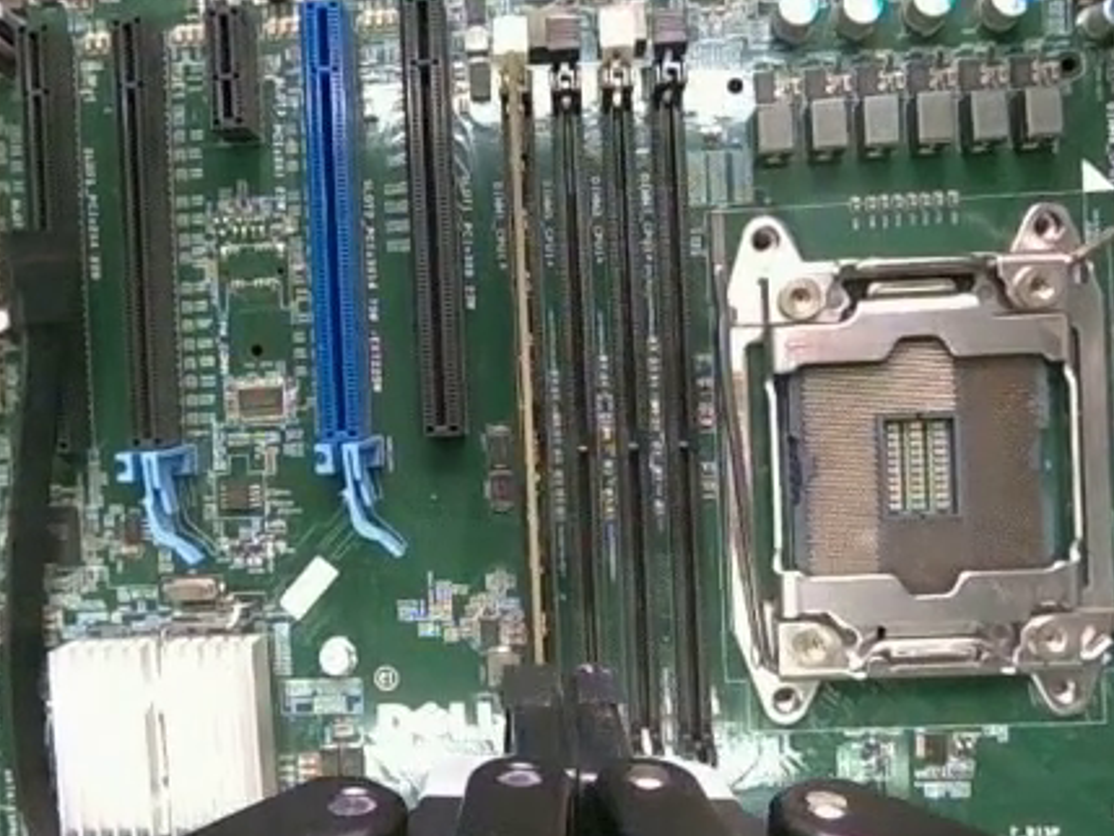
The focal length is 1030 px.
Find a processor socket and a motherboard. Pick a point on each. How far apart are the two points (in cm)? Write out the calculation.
Processor socket: pixel (917, 497), depth: about 20.8 cm
Motherboard: pixel (582, 180), depth: about 21.3 cm
Difference in the image plane: about 9.4 cm
Depth difference = 21.3 - 20.8 = 0.5 cm
Distance = sqrt(difference in the image plane^2 + depth difference^2) = sqrt(9.4^2 + 0.5^2) = 9.4 cm
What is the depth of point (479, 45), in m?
0.215
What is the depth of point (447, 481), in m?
0.217
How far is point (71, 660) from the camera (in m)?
0.212
